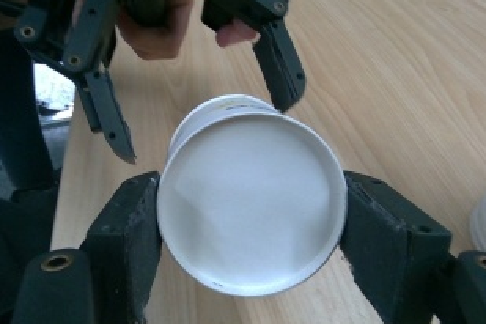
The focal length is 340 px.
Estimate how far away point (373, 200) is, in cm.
8.1
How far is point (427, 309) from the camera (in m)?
0.069
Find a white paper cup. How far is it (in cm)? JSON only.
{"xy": [254, 189], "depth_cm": 8.7}
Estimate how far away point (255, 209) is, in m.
0.088
